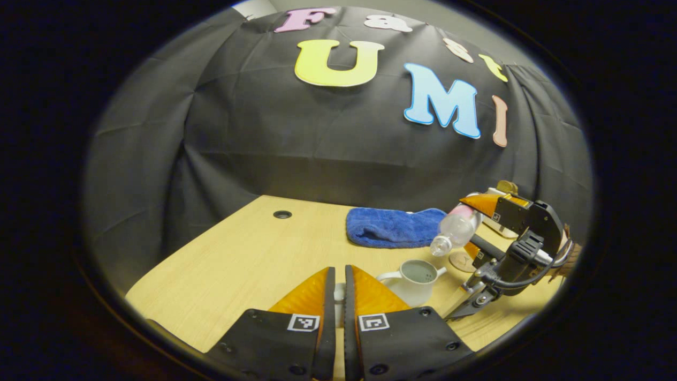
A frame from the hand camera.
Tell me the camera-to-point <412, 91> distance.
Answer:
20.0 in
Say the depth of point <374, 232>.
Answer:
15.4 in
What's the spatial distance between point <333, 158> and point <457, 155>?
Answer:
20.0 in
